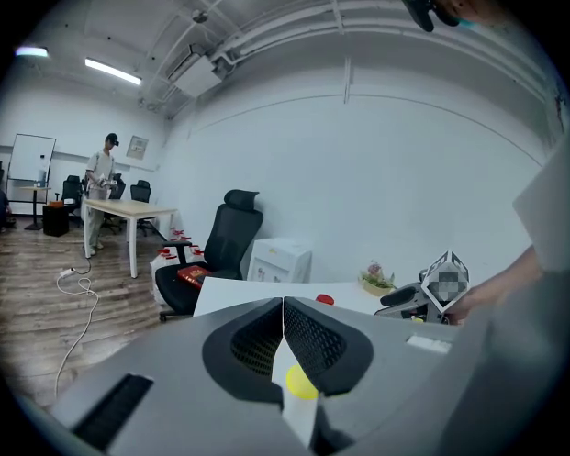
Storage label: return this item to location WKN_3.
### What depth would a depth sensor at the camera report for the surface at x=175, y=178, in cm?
211.6

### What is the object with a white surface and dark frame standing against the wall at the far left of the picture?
A whiteboard.

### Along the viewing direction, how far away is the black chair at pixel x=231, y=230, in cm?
106.6

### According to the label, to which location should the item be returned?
WKN_3

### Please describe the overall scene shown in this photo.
The photo shows a wide-angle view of a room with white walls, a wood-look floor and exposed pipes on the ceiling, with dark gripper jaws in the foreground. A person in a dark cap stands by a light-coloured table on the left, and several black chairs are placed around the room. At the right, another person's arm reaches in near a white table with a few items on it.

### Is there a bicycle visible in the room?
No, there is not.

